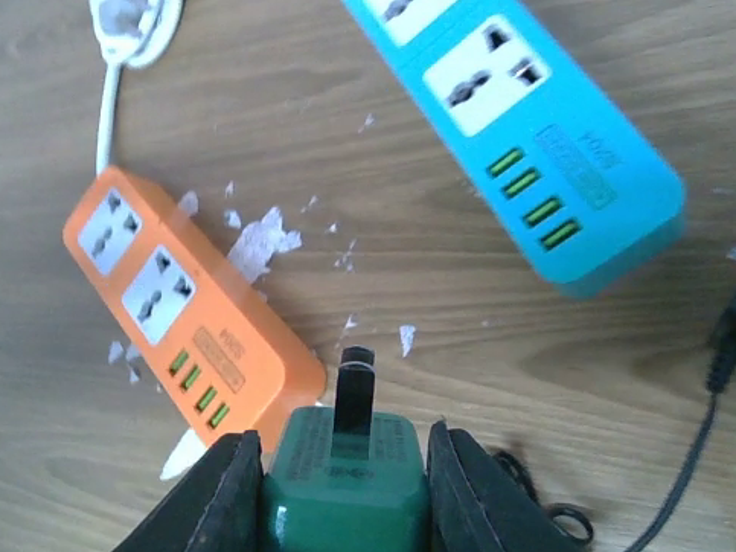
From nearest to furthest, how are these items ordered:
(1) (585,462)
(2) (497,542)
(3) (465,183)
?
(2) (497,542)
(1) (585,462)
(3) (465,183)

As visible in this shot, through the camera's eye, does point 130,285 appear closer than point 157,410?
Yes

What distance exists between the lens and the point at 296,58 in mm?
289

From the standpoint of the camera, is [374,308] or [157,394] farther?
[157,394]

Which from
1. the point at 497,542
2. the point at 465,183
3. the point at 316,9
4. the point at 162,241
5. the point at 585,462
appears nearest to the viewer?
the point at 497,542

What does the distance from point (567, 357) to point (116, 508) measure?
9.00 inches

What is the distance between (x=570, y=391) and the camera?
208mm

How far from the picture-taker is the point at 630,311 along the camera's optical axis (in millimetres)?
204

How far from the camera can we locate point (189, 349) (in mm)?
247

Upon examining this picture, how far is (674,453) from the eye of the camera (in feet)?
0.627

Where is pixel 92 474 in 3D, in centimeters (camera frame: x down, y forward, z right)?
(10.3, 30.4, -14.3)

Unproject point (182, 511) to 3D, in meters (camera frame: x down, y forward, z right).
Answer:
(0.027, 0.067, -0.021)

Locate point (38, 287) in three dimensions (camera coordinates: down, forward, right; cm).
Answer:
(0.7, 35.1, -20.0)

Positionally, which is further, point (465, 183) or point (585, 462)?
point (465, 183)

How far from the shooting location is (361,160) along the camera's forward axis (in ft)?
0.859

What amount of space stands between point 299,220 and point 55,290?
0.565 feet

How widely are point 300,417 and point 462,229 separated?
14.6 centimetres

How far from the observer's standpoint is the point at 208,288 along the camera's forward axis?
0.815 feet

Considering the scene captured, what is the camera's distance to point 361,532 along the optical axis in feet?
0.264

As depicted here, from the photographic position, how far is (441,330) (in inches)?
9.16

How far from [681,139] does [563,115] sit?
0.150 ft

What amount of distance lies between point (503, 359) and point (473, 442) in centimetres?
13.7

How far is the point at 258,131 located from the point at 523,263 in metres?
0.148
